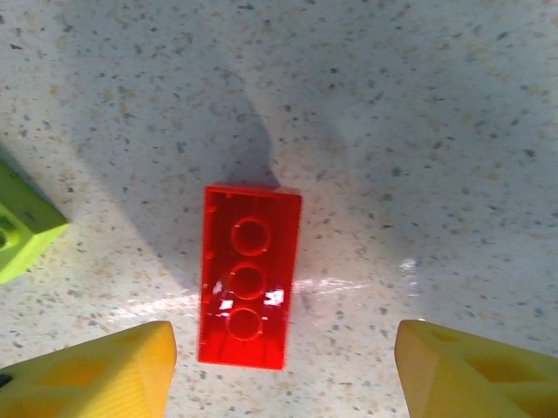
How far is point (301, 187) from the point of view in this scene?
0.132 m

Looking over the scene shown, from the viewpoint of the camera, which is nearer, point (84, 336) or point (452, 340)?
point (452, 340)

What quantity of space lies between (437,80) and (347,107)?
0.034 meters

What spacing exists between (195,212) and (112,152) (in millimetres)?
39

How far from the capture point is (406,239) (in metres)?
0.135

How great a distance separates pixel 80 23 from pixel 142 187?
0.204 feet

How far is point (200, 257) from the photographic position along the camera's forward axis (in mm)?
138

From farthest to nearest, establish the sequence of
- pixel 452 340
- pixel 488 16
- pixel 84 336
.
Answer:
pixel 84 336
pixel 488 16
pixel 452 340

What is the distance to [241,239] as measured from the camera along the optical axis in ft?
0.371

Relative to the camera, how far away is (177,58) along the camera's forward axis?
0.124 m

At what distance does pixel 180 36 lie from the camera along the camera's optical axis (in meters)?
0.122

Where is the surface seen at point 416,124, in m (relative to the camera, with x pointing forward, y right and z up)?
(0.127, 0.051, 0.033)

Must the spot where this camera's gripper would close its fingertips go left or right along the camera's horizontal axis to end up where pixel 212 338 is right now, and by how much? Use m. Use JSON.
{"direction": "left", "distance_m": 0.026}

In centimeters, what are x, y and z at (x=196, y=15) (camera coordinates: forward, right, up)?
(12.1, -3.0, 7.0)

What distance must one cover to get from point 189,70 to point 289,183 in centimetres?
5.5

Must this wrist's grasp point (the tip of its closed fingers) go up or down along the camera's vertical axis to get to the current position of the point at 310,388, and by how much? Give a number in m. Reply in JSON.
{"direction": "down", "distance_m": 0.043}

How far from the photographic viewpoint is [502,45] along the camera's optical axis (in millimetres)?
121

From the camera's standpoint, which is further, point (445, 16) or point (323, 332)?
point (323, 332)

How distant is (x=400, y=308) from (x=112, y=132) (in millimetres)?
134

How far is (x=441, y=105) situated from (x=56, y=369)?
139 millimetres

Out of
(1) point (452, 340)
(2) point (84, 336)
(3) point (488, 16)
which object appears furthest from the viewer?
(2) point (84, 336)

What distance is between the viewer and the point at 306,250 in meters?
0.137

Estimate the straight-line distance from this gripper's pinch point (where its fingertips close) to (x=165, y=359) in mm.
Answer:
32

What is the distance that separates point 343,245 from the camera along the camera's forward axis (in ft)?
0.447

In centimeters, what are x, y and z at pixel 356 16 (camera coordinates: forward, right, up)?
(12.0, 2.7, 6.9)

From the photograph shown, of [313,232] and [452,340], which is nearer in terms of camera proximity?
[452,340]

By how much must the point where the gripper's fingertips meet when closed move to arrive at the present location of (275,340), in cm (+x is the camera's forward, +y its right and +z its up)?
(2.9, -0.3, -1.1)
